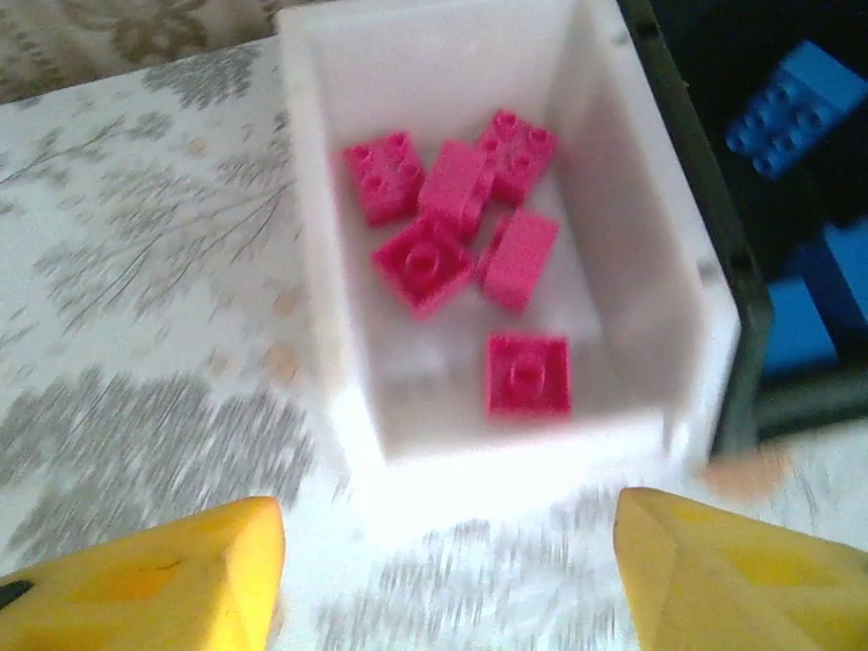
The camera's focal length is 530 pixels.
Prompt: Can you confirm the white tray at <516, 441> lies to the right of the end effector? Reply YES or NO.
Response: YES.

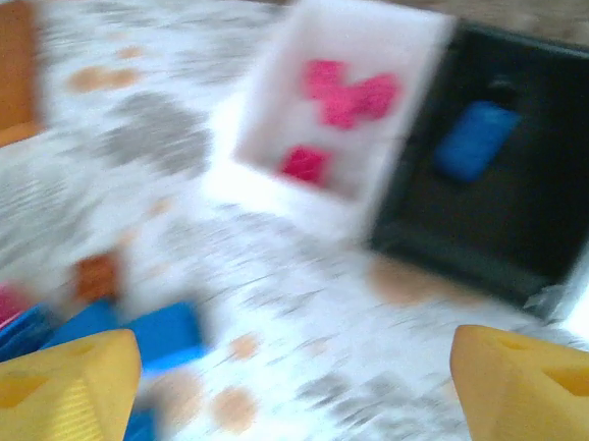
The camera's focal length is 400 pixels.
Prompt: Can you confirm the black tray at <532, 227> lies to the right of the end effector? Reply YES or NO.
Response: YES.

